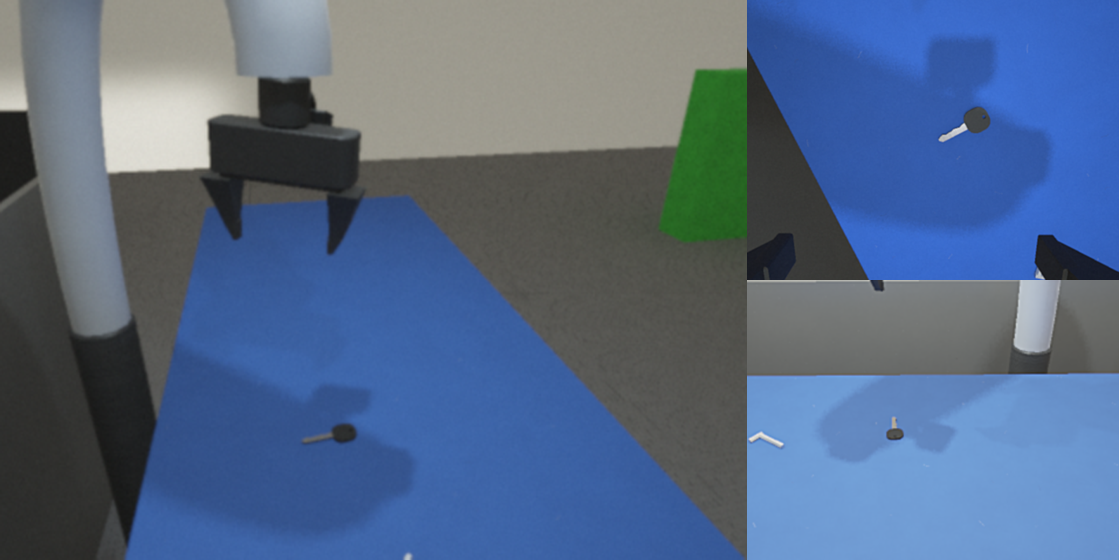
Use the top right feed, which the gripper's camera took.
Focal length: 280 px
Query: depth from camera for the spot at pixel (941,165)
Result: 0.331 metres
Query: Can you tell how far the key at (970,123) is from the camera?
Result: 0.314 metres
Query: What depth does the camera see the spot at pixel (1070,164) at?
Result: 0.328 metres
